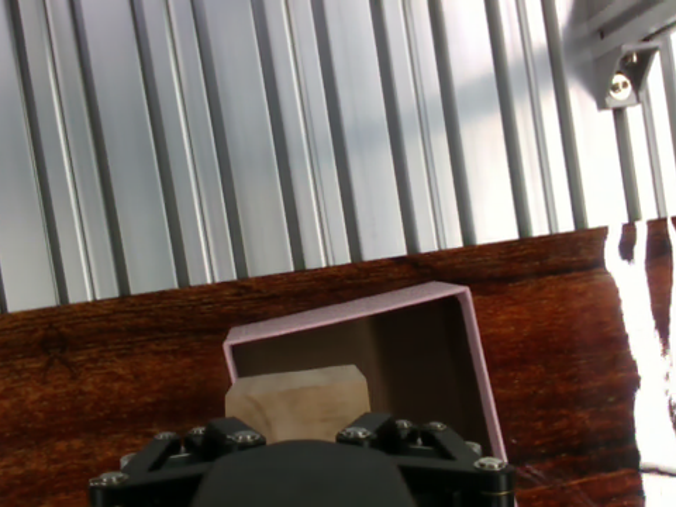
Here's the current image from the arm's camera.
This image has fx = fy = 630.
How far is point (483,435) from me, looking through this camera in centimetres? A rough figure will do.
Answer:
The camera is 41 cm from point (483,435).
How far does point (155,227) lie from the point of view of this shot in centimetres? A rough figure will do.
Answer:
The depth is 43 cm.
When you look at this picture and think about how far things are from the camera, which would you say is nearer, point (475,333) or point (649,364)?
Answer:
Point (475,333), by the look of it.
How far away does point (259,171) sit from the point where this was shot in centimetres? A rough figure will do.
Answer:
The camera is 44 cm from point (259,171).
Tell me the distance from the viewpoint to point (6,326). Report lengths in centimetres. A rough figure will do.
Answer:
It's 41 cm away.
